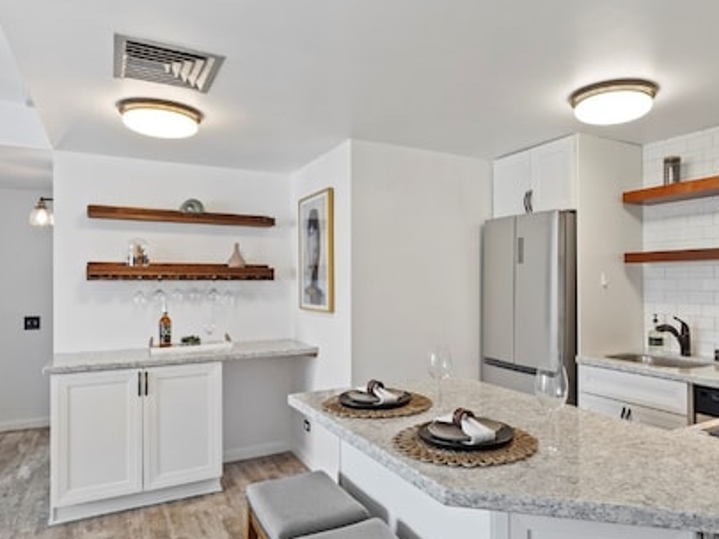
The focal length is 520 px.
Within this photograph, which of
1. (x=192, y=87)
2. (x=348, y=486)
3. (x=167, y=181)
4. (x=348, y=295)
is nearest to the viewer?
(x=348, y=486)

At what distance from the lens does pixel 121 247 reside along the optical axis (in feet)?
12.9

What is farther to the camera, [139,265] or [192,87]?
[139,265]

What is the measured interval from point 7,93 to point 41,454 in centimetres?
278

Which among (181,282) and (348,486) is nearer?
(348,486)

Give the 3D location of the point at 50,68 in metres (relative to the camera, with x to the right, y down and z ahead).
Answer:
(-1.27, -0.84, 2.33)

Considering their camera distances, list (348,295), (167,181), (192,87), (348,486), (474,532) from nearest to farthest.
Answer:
(474,532), (348,486), (192,87), (348,295), (167,181)

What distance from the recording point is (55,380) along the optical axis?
10.5 feet

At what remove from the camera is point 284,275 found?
439 centimetres

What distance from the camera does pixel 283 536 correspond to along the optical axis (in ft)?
5.38

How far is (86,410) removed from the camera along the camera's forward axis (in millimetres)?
3245

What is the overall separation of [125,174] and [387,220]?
195 cm

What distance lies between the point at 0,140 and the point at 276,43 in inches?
93.3

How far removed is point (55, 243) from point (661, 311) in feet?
13.3

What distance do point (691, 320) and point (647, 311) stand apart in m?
0.31

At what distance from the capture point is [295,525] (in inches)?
65.1

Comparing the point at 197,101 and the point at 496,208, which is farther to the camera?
the point at 496,208

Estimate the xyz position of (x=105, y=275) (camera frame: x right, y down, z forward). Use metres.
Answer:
(-1.67, 0.04, 3.69)

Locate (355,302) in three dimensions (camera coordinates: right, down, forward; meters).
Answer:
(-0.01, 0.21, 3.27)

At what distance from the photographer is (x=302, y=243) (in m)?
4.15

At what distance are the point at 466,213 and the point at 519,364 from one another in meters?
1.12

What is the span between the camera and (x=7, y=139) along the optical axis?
349 cm

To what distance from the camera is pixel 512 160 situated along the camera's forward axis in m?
3.58
